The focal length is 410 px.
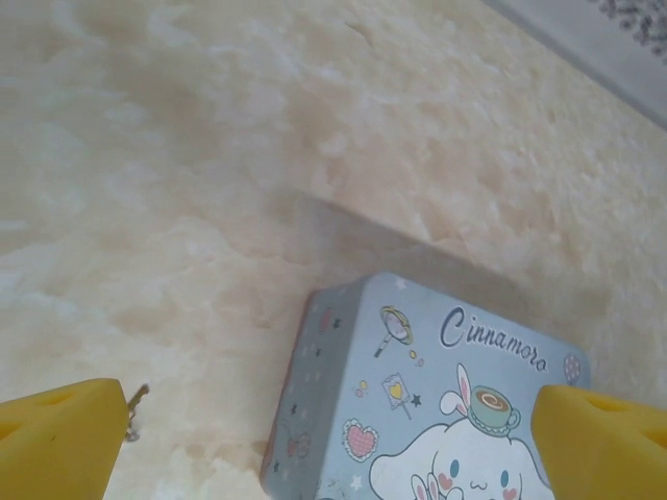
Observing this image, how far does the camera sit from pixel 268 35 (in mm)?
285

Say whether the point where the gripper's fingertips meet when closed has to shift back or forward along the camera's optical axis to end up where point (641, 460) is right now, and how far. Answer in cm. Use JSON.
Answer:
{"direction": "back", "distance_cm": 3.0}

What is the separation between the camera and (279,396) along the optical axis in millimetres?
244

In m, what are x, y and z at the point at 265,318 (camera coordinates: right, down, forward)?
(-0.037, 0.039, 0.249)

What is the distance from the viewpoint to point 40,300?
0.200m

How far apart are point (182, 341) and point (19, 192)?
0.112 m

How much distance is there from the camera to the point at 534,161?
0.392 metres

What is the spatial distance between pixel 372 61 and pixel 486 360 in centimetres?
23.9

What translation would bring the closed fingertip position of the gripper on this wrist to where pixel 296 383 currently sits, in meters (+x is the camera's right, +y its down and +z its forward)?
(-0.018, 0.039, 0.135)

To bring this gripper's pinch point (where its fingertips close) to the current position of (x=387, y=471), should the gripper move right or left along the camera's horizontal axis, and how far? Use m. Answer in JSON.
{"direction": "right", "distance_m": 0.027}

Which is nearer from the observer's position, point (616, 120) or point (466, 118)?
point (466, 118)

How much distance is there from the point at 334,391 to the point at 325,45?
250 mm

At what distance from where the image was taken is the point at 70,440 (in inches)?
2.99

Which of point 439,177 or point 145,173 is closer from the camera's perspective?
point 145,173

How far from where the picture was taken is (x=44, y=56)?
0.723 feet

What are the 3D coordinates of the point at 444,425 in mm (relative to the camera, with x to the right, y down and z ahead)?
(58, 85, 202)

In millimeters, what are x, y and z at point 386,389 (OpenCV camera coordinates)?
(28, 63, 191)

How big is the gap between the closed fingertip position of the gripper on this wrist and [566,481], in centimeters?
5.1

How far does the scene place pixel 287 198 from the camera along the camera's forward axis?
269 mm

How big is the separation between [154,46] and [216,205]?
0.345 ft

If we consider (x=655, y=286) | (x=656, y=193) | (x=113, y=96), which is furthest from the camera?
(x=656, y=193)

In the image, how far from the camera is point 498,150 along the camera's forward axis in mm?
371

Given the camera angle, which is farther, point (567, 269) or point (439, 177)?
point (567, 269)

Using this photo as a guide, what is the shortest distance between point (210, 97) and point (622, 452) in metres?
0.262

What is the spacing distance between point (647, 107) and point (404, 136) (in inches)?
15.94

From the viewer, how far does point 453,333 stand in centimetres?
21.3

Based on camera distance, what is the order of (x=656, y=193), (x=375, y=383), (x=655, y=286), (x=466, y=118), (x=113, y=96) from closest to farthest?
(x=375, y=383) → (x=113, y=96) → (x=466, y=118) → (x=655, y=286) → (x=656, y=193)
